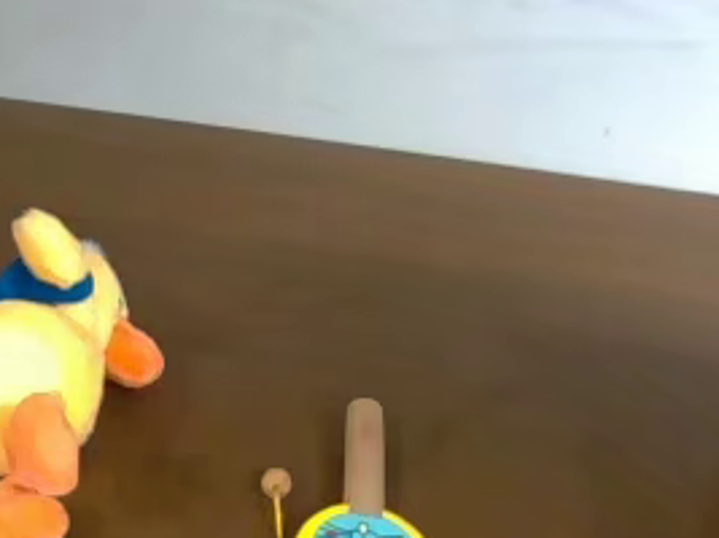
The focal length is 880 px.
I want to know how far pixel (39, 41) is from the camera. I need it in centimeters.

59.0

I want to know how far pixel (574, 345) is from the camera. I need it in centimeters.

45.1

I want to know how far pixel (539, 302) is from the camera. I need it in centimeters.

48.2

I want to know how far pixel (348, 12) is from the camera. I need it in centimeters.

57.8

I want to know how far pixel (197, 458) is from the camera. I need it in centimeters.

33.8

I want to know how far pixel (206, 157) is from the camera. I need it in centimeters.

57.7

